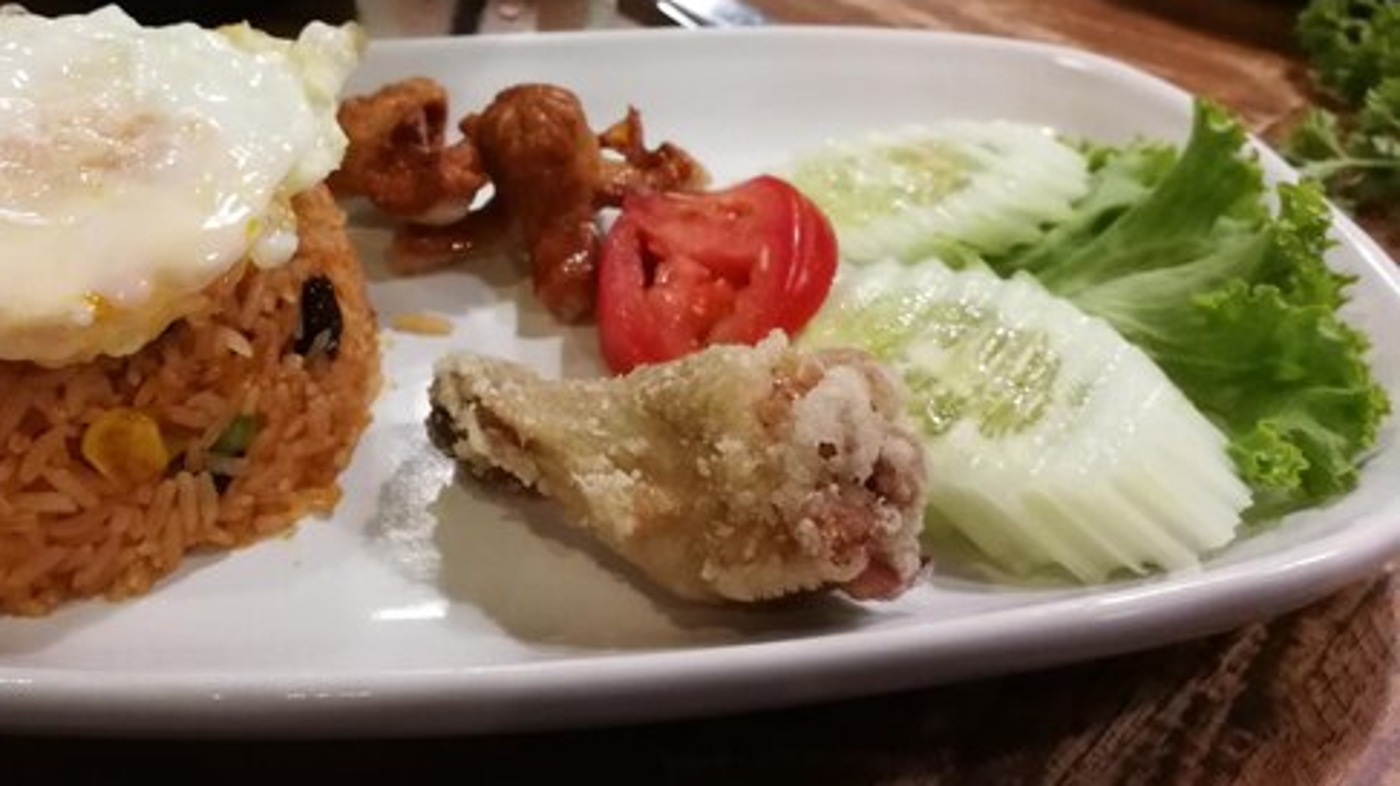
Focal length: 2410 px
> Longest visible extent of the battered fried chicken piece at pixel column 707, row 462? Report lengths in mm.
86mm
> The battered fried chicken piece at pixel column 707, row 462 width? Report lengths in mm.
44mm
